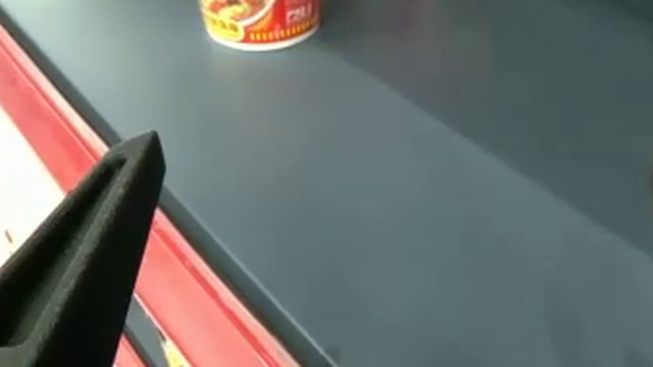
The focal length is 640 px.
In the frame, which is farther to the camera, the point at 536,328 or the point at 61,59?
the point at 61,59

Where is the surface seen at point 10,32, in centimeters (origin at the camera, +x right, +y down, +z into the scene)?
(-19.7, -9.5, 41.1)

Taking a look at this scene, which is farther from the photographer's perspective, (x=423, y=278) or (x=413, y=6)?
(x=413, y=6)

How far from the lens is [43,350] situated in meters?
0.079

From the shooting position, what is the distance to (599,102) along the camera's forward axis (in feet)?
1.041

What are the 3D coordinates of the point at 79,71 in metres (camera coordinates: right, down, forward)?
(-0.139, -0.064, 0.368)

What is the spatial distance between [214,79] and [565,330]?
0.735ft

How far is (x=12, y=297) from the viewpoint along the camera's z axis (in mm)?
88

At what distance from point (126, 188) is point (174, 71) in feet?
0.878

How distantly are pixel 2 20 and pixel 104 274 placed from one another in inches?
15.09

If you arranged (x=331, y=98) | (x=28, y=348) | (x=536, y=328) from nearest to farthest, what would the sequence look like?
(x=28, y=348) < (x=536, y=328) < (x=331, y=98)

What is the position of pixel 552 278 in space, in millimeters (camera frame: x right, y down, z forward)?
(88, 37, 245)

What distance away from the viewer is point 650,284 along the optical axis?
9.43 inches

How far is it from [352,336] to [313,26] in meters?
0.215

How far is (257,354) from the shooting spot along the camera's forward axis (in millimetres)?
240

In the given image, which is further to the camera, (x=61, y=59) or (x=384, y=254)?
(x=61, y=59)

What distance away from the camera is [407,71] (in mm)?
348

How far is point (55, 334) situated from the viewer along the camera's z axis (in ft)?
0.269

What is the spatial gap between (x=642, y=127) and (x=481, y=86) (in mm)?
82

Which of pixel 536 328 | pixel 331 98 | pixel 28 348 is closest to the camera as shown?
pixel 28 348

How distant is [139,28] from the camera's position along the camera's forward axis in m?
0.397

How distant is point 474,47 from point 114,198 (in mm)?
295

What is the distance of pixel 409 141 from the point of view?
1.005ft
